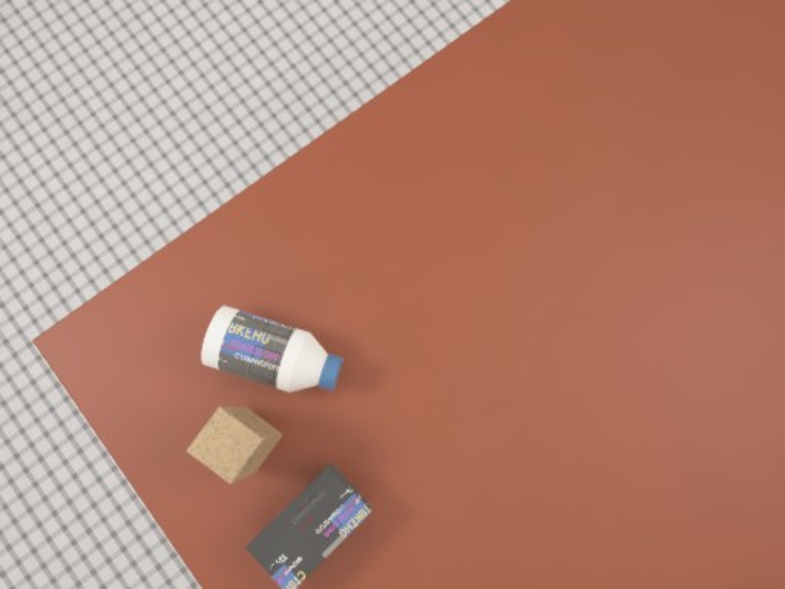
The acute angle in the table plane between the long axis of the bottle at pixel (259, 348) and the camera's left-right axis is 18°.
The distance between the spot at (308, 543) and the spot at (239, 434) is 12 centimeters.
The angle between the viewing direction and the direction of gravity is 10°.
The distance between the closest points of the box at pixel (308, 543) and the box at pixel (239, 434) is 4 centimeters.
